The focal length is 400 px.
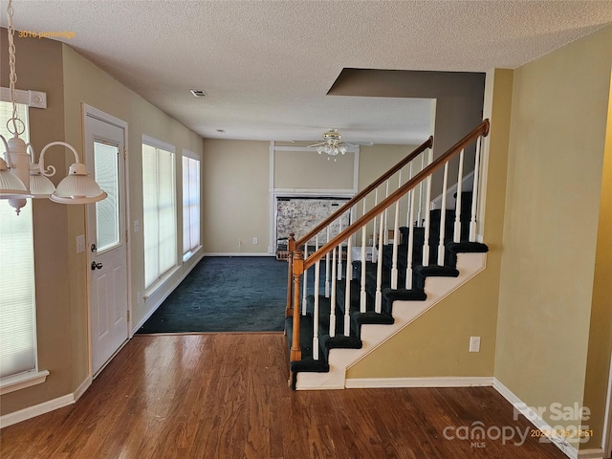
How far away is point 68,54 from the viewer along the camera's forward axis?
2.48 m

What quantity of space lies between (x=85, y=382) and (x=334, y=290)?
1.87m

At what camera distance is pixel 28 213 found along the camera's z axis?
2361mm

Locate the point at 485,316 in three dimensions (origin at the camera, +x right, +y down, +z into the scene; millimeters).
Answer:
(1332, 643, 2936)

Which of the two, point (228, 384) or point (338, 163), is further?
point (338, 163)

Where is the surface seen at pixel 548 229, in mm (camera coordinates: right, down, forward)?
(1477, -3, 2406)

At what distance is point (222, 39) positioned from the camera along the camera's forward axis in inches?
91.0

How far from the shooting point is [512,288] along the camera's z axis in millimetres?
2779

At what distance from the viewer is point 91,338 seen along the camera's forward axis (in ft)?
9.37

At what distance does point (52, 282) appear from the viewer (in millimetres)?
2480

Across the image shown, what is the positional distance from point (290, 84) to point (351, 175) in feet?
15.5

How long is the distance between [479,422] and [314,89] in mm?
2840

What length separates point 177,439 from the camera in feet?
7.53

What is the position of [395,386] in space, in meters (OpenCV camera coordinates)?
(0.67, 1.17, 2.95)

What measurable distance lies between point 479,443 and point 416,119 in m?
3.65

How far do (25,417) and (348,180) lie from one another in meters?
6.44

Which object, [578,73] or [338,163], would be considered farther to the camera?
[338,163]

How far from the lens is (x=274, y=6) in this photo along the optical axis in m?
1.87

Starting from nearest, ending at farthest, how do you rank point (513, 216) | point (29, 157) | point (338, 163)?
point (29, 157) < point (513, 216) < point (338, 163)

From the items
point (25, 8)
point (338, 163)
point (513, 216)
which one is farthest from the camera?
point (338, 163)

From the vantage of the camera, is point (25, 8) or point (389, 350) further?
point (389, 350)

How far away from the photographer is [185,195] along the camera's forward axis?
6.25 metres

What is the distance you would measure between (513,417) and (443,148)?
7.44 ft
